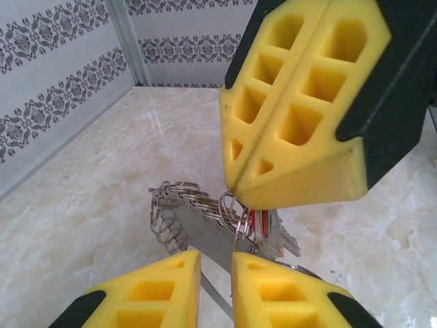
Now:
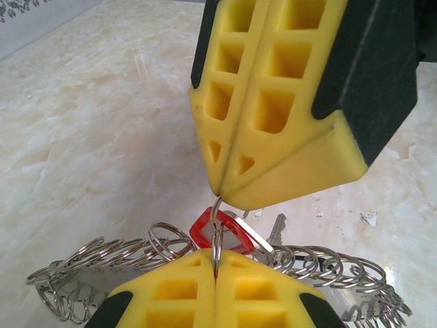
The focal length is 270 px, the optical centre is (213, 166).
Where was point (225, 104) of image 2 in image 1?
moved
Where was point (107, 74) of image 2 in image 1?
[137, 171]
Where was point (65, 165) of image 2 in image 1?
[110, 269]
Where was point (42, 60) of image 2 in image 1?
[81, 159]
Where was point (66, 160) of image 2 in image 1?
[110, 264]
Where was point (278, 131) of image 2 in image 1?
moved
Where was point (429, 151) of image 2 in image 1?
[428, 239]
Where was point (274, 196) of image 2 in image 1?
moved
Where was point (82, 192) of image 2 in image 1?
hidden
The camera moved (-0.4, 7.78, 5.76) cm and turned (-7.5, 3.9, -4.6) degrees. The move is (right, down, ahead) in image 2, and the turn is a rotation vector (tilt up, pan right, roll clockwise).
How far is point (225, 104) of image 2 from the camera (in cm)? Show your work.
In image 1: it moved, so can't triangulate
Depth ~ 8.6 cm
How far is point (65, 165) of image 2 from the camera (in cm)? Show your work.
In image 1: (110, 269)
Lens distortion: small
With the camera's turn undone = (110, 269) rotated by (7.5, -3.9, 4.6) degrees = (86, 224)
Disparity in y = 224 - 165 = 59 px
Pixels from centre = 224 - 166 = 58 px
Depth = (focal length * move down - pixels from centre * move ahead) / disparity = (270 * 7.78 - 58 * 5.76) / 59 = (2100.6 - 334.08) / 59 = 1766.52 / 59 = 29.9 cm
